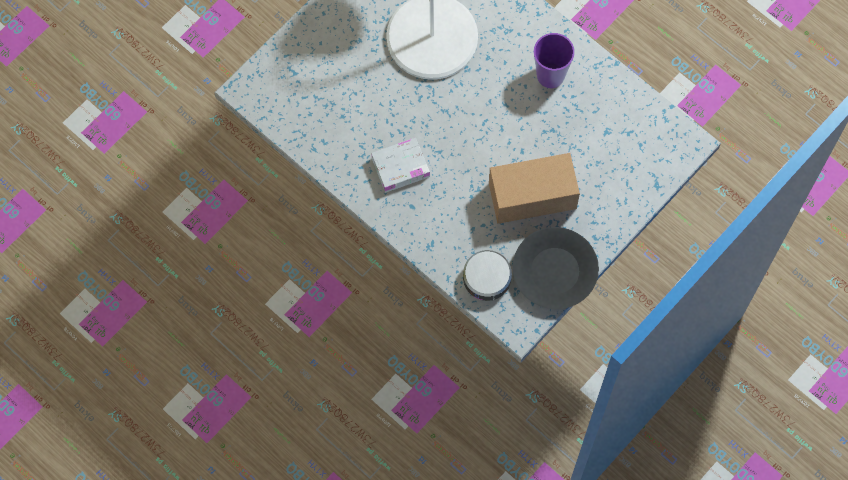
the can at [487, 275] depth (from camera) ... 3.33 metres
the box at [533, 188] depth estimate ... 3.33 metres
the point at [428, 406] → the box at [533, 188] length ... 0.85 metres
the plate at [555, 268] camera distance ... 3.37 metres
closer: the point at [577, 249] or the point at [428, 406] ... the point at [577, 249]
the point at [748, 239] z distance from camera ... 3.06 metres
